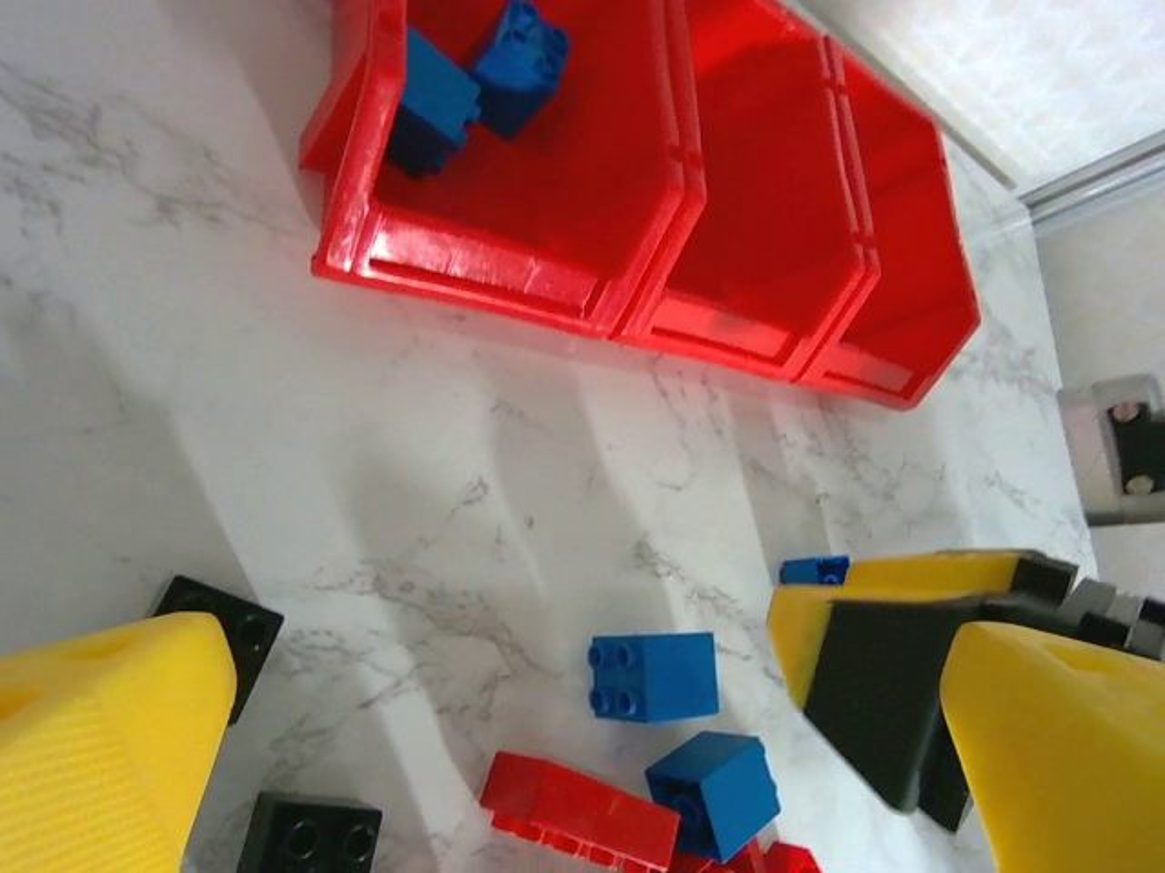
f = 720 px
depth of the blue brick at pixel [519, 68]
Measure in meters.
0.287m.
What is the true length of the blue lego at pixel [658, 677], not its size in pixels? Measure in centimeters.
4.8cm or so.
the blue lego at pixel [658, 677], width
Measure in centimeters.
That'd be about 3.1cm.
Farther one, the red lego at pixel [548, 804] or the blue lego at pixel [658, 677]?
Looks like the blue lego.
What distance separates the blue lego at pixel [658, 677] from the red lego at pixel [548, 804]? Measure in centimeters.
Straight line: 6.2cm.
